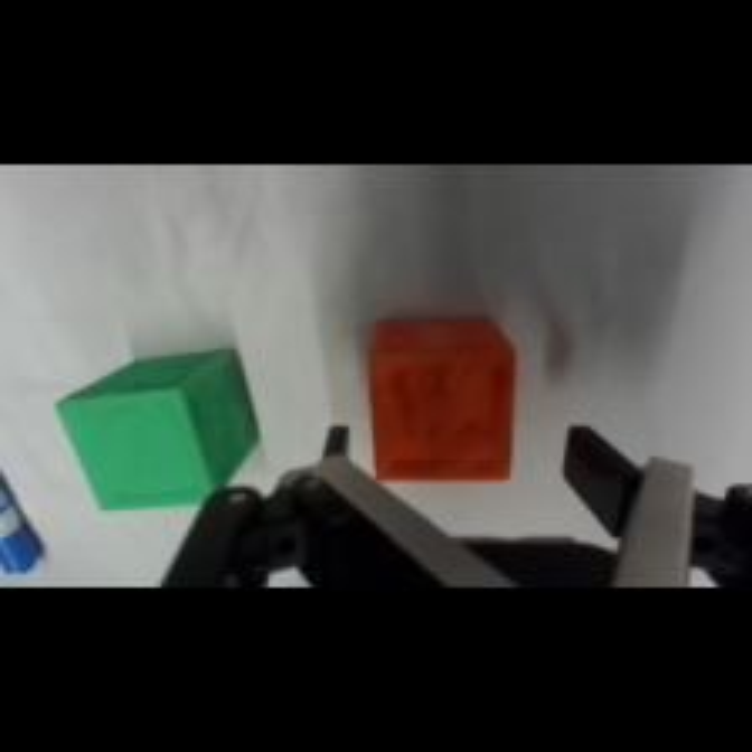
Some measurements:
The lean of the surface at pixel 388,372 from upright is 89°.
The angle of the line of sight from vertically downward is 20°.
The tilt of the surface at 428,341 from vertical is 1°.
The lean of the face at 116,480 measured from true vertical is 89°.
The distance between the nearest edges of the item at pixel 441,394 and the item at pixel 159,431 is 7 cm.
